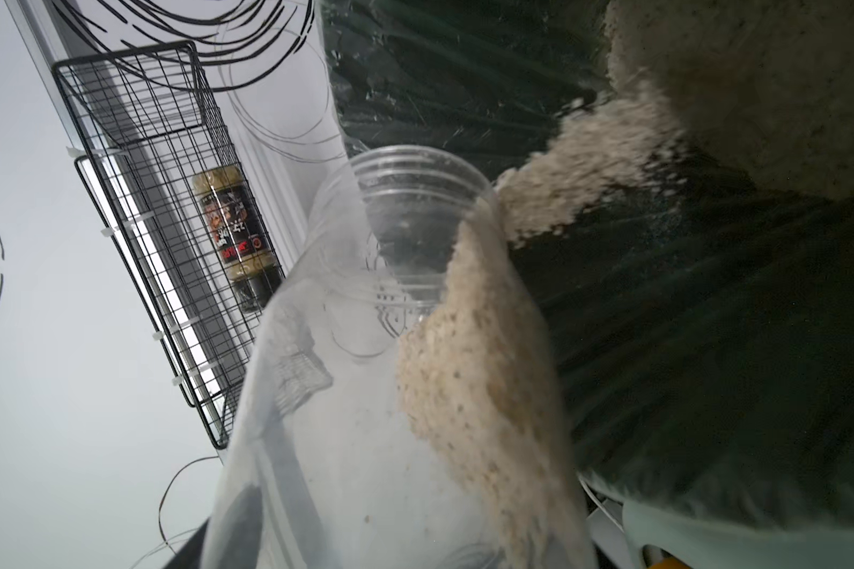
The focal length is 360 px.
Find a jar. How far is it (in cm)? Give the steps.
Location: (220, 187)
Endpoints: (216, 247), (263, 228)
Size in the image = √((263 - 216)² + (247 - 228)²) = 51 px
True size ≈ 3.6 cm
Distance = focal length · true size / size in the image = 360 · 3.6 / 51 = 25.4 cm
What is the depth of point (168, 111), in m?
0.374
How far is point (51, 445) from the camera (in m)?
0.358
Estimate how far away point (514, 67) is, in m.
0.147
